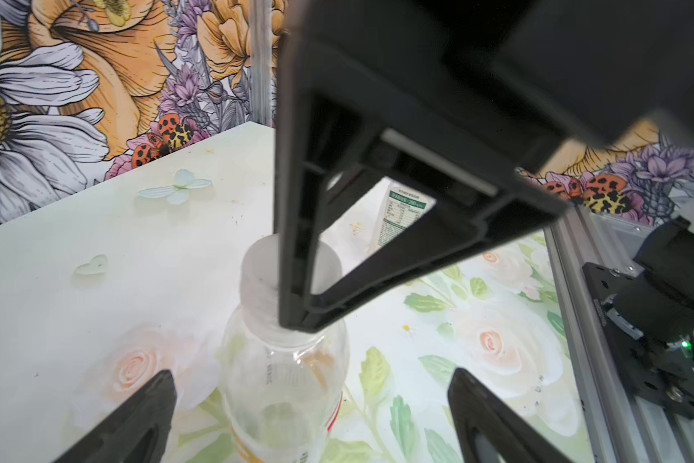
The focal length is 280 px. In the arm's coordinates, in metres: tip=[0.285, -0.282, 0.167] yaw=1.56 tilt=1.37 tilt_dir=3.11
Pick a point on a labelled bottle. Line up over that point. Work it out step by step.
Labelled bottle: pixel (287, 451)
Spot straight below the gripper: (316, 386)
Gap right in the image: about -0.008 m
Gap up in the image: about -0.001 m
Image right, in the arm's axes = (cos(yaw), sin(yaw)) = (cos(1.56), sin(1.56)) = (0.011, 1.000)
Image up, in the arm's axes = (-sin(yaw), cos(yaw)) = (-1.000, 0.011)
Move = gap right * image right + gap up * image up = -0.008 * (0.011, 1.000) + (-0.001) * (-1.000, 0.011) = (0.001, -0.008) m
Target = tip + move = (0.285, -0.282) + (0.001, -0.008) = (0.286, -0.290) m
Length of the move = sqrt(0.001^2 + (-0.008)^2) = 0.008 m
Lined up before the move (within 0.02 m)? 0.008 < 0.02, so yes
